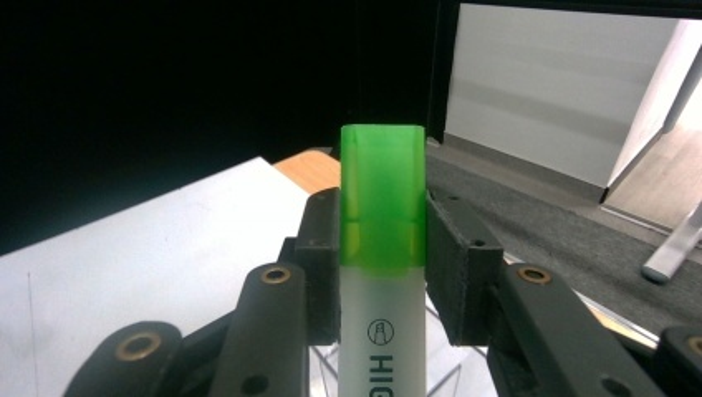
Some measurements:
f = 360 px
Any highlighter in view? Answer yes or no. Yes.
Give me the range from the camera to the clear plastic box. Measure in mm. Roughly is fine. I'd need a view that shows the clear plastic box, and this one doesn't.
